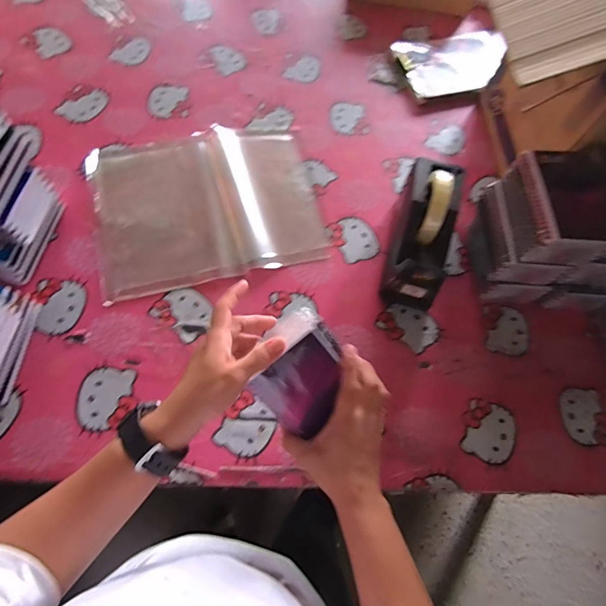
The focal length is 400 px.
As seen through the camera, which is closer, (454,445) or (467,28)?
(454,445)

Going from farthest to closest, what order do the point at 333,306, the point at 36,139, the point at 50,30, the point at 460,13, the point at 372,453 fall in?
1. the point at 460,13
2. the point at 50,30
3. the point at 36,139
4. the point at 333,306
5. the point at 372,453

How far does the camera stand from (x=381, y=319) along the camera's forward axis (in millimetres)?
576

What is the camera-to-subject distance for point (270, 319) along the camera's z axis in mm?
423

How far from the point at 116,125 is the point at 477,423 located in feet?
2.38

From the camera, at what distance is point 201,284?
1.864 feet

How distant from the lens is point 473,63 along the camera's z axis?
78.4cm

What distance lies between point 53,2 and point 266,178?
59.0 centimetres

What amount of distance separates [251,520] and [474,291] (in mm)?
988

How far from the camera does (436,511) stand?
1.25 m

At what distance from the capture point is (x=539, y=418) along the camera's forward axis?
0.54 m

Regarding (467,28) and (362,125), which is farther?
(467,28)

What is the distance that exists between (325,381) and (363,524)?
133 mm

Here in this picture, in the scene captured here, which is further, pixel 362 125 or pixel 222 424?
pixel 362 125

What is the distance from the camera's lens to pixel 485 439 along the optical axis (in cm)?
52.1

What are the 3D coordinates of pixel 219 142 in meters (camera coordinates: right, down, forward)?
(-0.140, -0.270, 0.664)

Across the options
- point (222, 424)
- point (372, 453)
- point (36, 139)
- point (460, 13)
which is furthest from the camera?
point (460, 13)

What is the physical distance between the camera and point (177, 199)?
59.9 cm

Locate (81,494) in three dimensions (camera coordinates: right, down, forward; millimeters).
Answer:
(-176, 152, 313)

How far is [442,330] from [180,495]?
903mm

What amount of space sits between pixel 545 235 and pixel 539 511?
1.18 m

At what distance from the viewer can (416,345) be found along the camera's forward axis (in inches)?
22.14

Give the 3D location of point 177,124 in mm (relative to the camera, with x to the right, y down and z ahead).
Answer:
(-216, -306, 678)
